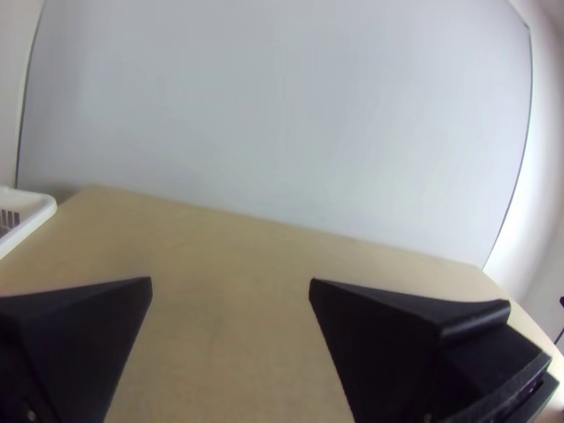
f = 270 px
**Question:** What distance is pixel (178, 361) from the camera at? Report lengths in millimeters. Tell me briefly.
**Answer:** Pixel (178, 361) sits 183 millimeters from the camera.

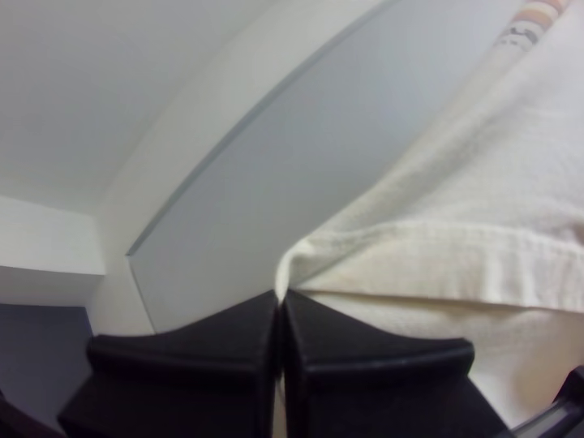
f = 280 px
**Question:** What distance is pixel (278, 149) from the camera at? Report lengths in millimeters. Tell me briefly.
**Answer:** Pixel (278, 149) sits 782 millimeters from the camera.

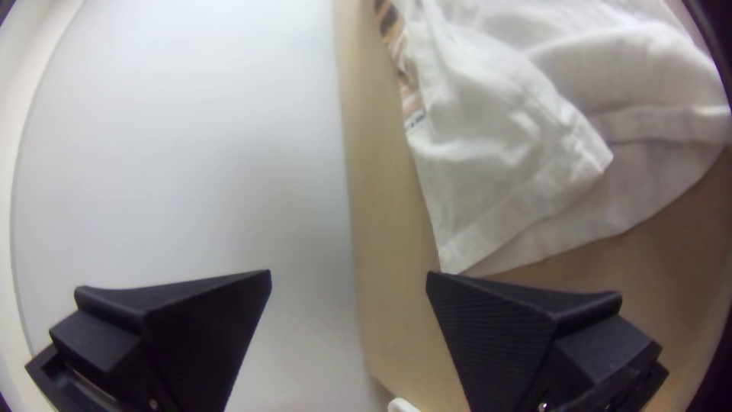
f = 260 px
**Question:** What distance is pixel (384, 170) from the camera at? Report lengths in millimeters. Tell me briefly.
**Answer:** Pixel (384, 170) sits 407 millimeters from the camera.

